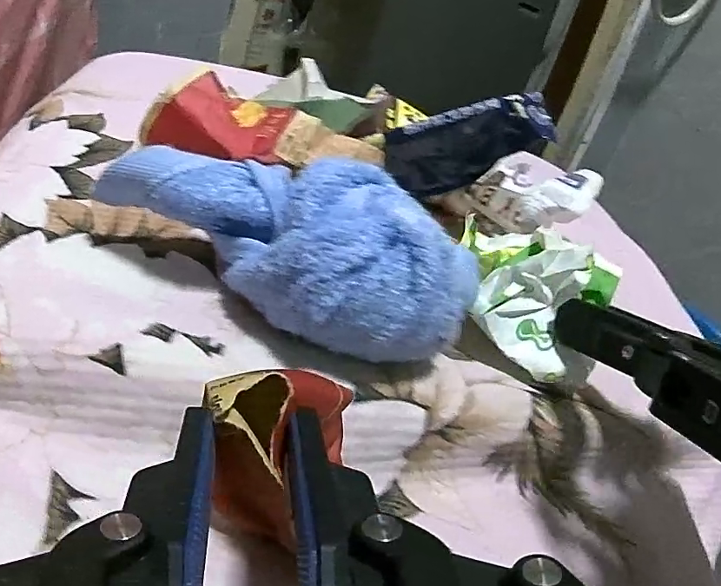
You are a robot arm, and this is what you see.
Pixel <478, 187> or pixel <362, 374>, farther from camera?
Pixel <478, 187>.
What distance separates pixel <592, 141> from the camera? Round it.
106 centimetres.
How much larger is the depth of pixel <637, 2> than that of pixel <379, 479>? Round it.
68 centimetres.
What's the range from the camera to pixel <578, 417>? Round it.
21 centimetres.
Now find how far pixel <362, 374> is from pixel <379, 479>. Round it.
4 centimetres.
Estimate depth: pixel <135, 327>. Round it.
16 centimetres.
